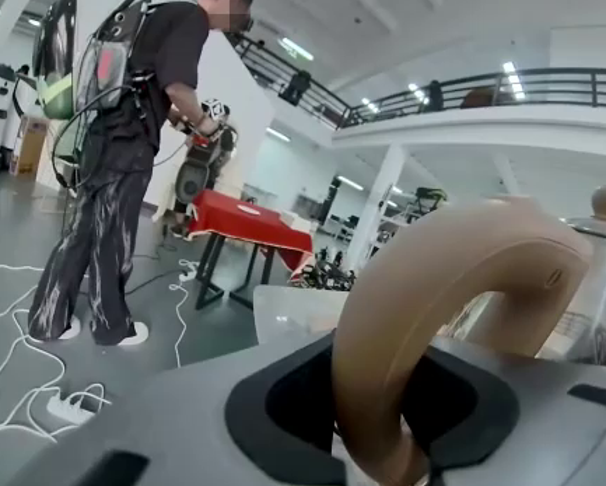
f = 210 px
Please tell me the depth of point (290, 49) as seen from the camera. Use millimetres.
5185 millimetres.
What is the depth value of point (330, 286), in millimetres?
2432 millimetres.
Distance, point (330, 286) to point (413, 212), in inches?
59.5 inches.
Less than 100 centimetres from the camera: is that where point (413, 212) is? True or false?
False.
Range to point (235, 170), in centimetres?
303.4 centimetres.
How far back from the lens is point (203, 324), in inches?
53.5 inches.
